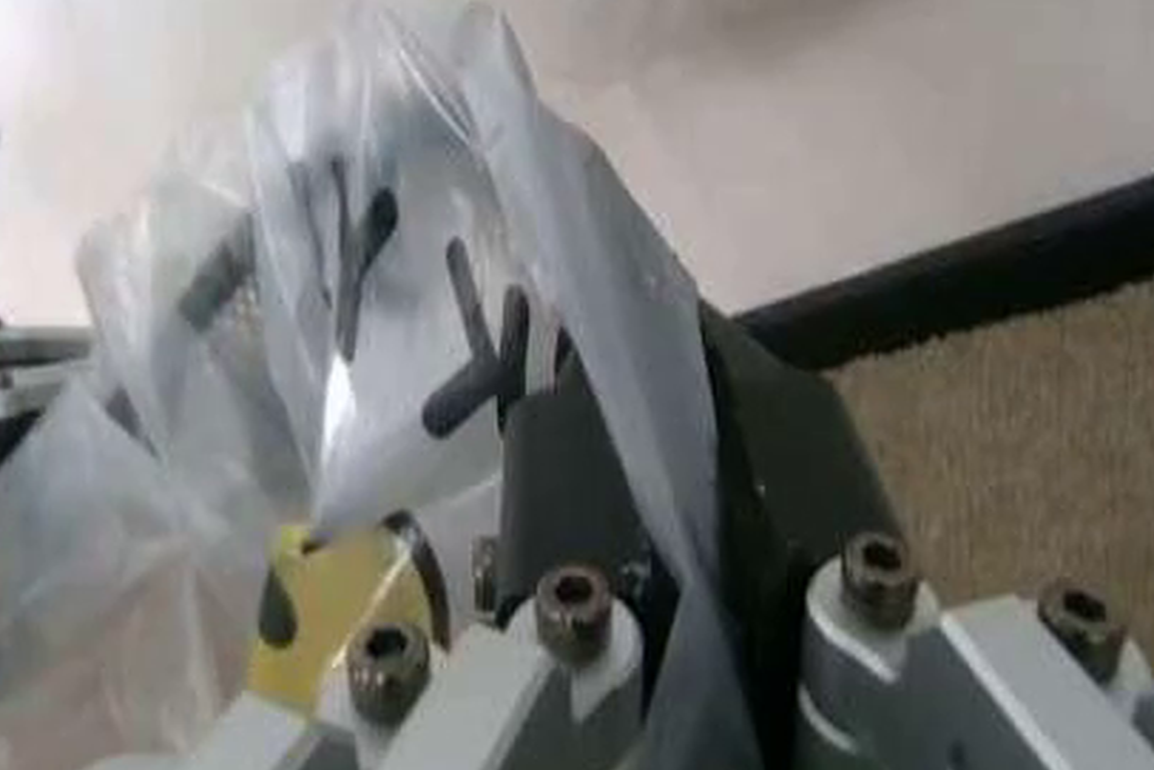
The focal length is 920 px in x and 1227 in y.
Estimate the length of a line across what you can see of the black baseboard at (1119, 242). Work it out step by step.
Physical size ~ 4.7 cm
Edges: (1104, 194), (1133, 283)
Apparent size = sqrt((1133 - 1104)**2 + (283 - 194)**2) = 94 px
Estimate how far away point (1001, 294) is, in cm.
51.7
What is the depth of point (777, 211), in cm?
53.1
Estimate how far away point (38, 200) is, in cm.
70.1
